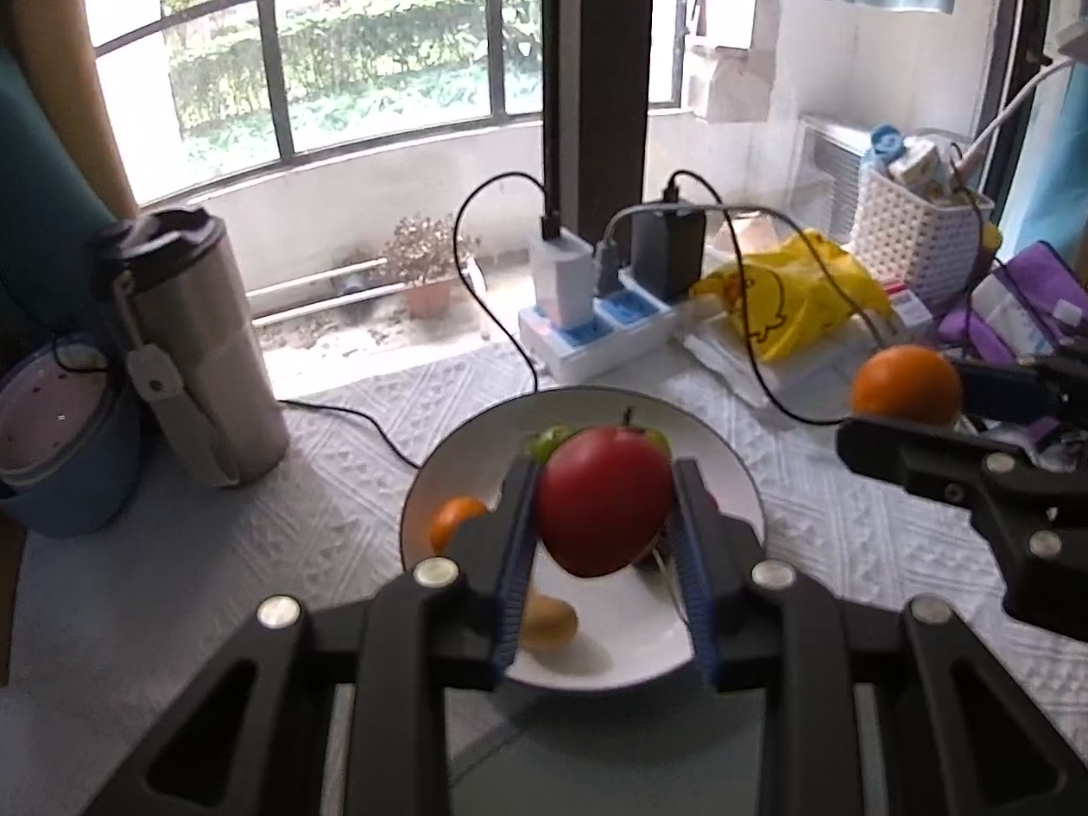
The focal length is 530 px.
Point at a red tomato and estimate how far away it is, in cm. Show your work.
Position in the image: (605, 489)
Edge pixels: (548, 552), (655, 444)
Apparent size = √((655 - 548)² + (552 - 444)²) = 152 px
Physical size ≈ 3.2 cm
Distance = focal length × physical size / apparent size = 530 × 3.2 / 152 = 11.2 cm
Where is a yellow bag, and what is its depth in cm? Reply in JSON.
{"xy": [793, 302], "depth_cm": 33.0}
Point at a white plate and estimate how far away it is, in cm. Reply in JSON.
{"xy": [629, 641], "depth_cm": 21.4}
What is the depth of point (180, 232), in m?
0.20
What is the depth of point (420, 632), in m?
0.07
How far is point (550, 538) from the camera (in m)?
0.10
